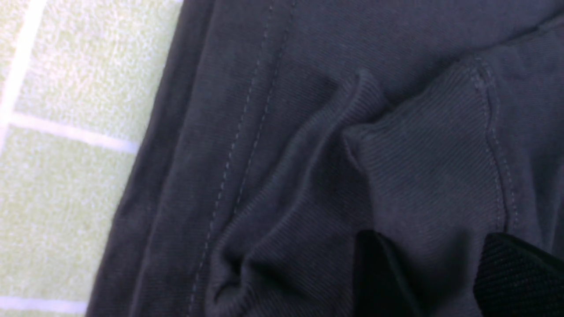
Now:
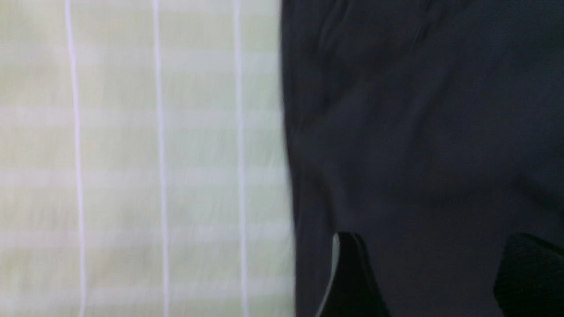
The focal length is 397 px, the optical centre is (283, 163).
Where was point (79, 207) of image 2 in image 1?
out of view
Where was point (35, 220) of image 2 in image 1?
out of view
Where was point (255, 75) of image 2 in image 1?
[17, 300]
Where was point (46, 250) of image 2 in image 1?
out of view
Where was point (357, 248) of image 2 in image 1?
on the gripper
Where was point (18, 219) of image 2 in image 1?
out of view
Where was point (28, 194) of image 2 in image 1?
out of view
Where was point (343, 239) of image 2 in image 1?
on the gripper
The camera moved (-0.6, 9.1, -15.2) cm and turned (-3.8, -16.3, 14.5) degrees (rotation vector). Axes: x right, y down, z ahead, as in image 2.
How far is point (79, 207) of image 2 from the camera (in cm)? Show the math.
Same point in image 1: out of view, so can't triangulate
Estimated depth ≈ 23.6 cm
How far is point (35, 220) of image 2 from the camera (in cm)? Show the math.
Same point in image 1: out of view, so can't triangulate
Estimated depth ≈ 23.3 cm
